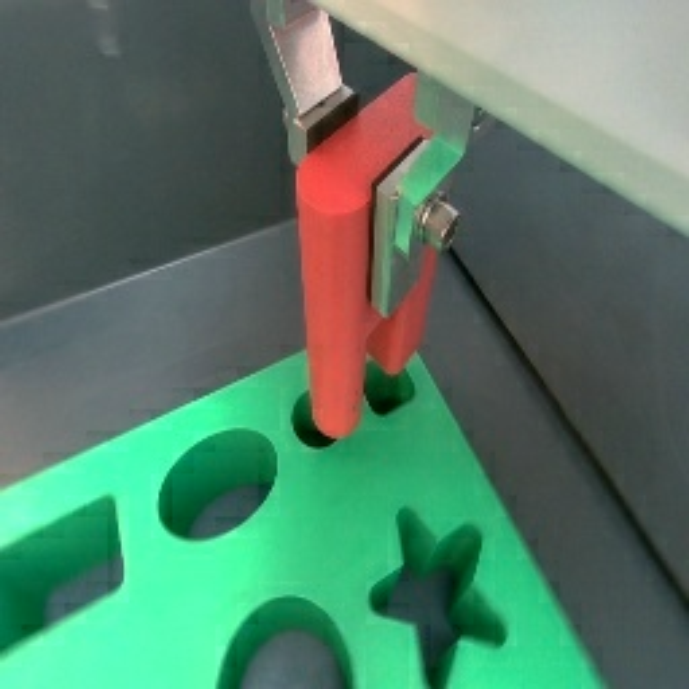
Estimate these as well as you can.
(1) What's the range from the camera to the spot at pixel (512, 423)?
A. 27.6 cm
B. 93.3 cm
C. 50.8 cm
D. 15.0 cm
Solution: A
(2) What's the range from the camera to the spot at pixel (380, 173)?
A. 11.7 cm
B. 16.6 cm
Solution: A
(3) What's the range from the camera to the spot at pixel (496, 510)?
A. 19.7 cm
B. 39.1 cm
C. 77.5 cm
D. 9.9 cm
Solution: A
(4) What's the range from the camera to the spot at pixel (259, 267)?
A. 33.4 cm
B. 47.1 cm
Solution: A
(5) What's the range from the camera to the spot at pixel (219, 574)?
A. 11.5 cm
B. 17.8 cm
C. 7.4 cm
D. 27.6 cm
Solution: B
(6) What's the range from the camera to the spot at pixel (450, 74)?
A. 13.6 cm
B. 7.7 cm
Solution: B
